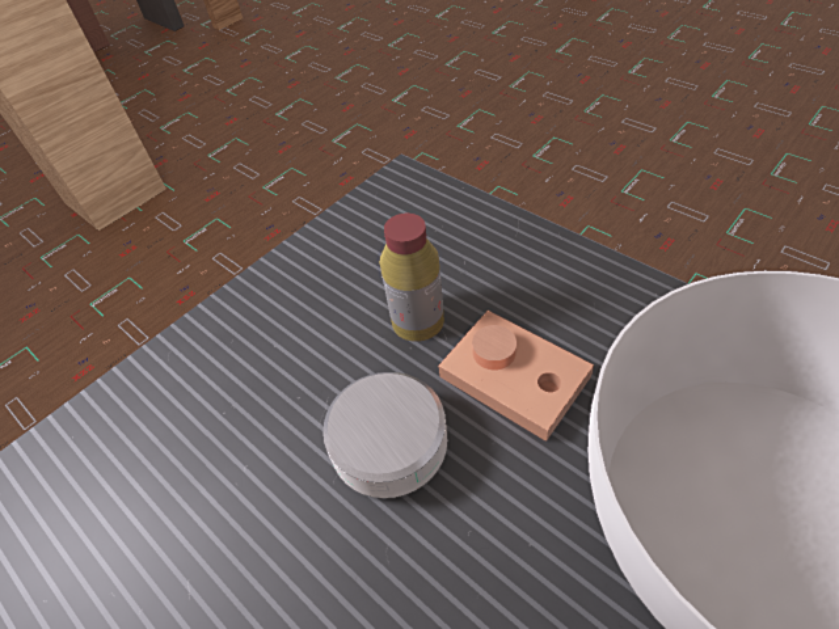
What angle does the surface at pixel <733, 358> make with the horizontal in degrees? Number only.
70
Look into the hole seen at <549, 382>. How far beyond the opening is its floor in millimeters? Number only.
12
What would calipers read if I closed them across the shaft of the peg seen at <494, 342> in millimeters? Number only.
34
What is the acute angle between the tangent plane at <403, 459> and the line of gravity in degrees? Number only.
89
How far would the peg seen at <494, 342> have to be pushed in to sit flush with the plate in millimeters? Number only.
12
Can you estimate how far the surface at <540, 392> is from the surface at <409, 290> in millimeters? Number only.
122
